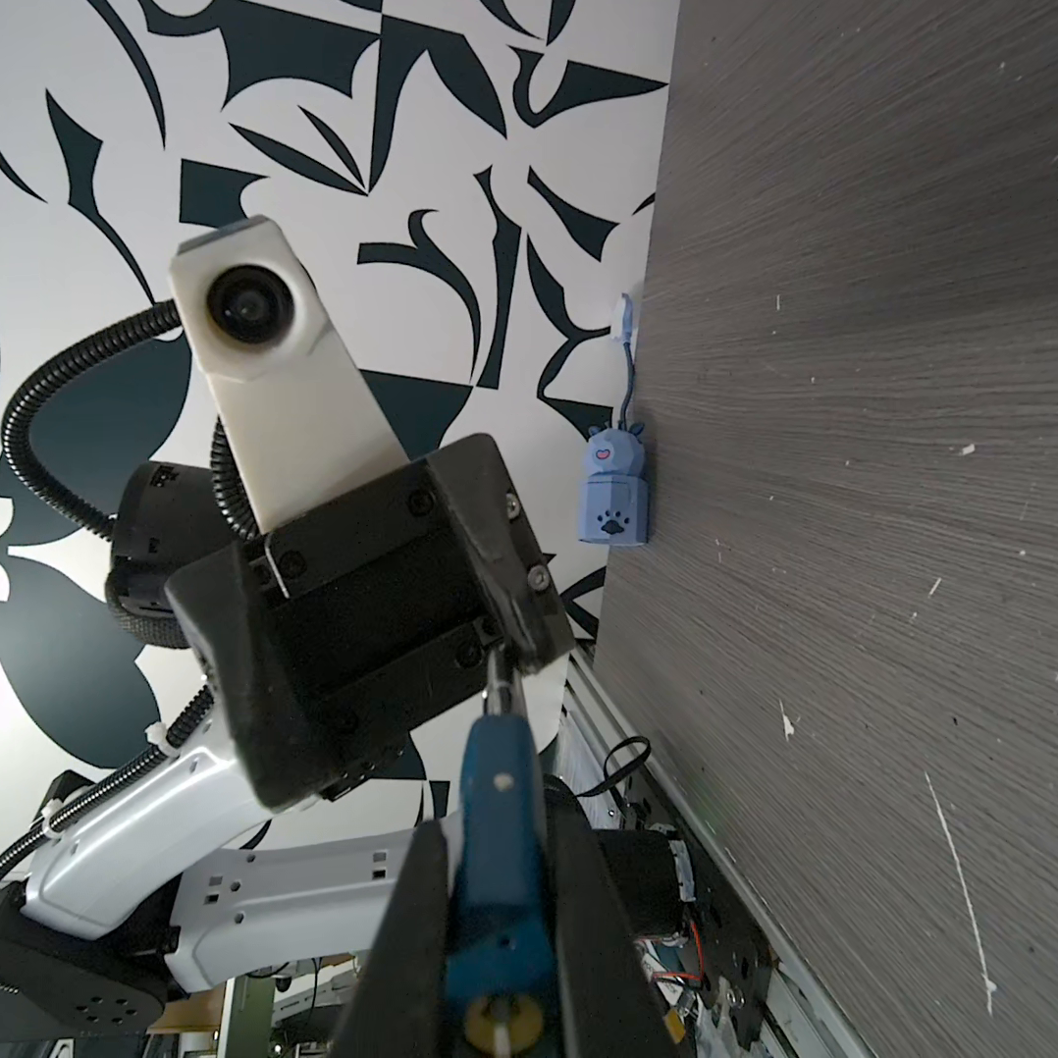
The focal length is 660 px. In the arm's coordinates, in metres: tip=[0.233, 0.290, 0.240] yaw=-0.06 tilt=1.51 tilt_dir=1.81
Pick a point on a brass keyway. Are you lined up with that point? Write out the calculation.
Brass keyway: at (504, 1012)
Going straight down, the gripper lands: right of the picture
Offset right in the picture: about 0.025 m, ignoring height (the point only appears left of the landing spot because of the viewpoint)
Offset up in the picture: about -0.022 m
Picture right, in the arm's axes = (cos(yaw), sin(yaw)) = (cos(-0.06), sin(-0.06)) = (0.998, -0.060)
Picture up, in the arm's axes = (-sin(yaw), cos(yaw)) = (0.060, 0.998)
Move = offset right * picture right + offset up * picture up = 0.025 * (0.998, -0.060) + (-0.022) * (0.060, 0.998) = (0.024, -0.023) m
Target = tip + move = (0.233, 0.290) + (0.024, -0.023) = (0.257, 0.267) m
Distance to move = sqrt(0.024^2 + (-0.023)^2) = 0.033 m
Lined up (within 0.02 m)? 0.033 >= 0.02, so no
